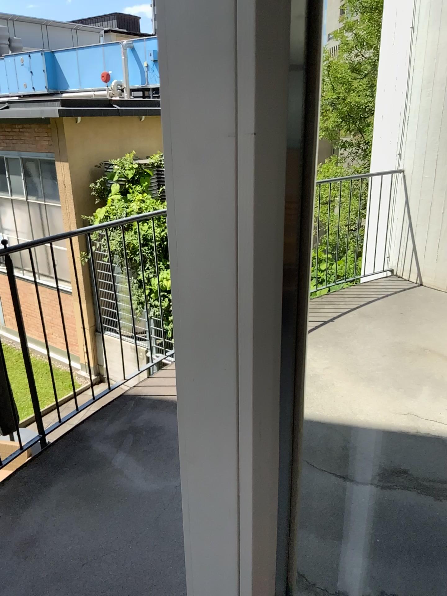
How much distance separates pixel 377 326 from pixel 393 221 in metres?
0.26

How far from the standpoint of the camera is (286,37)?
0.95ft

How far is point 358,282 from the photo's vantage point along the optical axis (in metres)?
1.26

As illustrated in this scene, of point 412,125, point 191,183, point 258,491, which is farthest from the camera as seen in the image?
point 412,125

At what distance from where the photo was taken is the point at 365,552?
1.88 meters

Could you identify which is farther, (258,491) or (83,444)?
(83,444)

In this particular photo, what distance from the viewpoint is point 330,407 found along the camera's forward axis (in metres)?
1.42

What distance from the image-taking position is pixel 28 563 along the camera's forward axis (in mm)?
1837

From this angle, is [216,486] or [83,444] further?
[83,444]

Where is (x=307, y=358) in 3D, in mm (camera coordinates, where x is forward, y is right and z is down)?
(1458, 248, 197)

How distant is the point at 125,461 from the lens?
7.73ft

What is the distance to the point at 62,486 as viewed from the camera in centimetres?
220

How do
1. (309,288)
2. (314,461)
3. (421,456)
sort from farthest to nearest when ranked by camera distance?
(421,456), (314,461), (309,288)

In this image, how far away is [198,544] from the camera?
0.48m

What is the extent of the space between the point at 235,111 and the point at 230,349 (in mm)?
167

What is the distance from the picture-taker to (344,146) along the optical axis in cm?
123

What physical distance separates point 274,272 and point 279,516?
224 mm

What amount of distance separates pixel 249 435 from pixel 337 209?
977 mm

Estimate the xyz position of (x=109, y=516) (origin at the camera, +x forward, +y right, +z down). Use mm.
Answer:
(2035, -463, 922)

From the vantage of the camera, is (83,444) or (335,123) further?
(83,444)

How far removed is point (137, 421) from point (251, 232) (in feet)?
8.17

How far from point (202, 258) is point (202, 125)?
0.09 metres

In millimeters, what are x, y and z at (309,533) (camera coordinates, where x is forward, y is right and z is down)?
(1652, 289, 802)
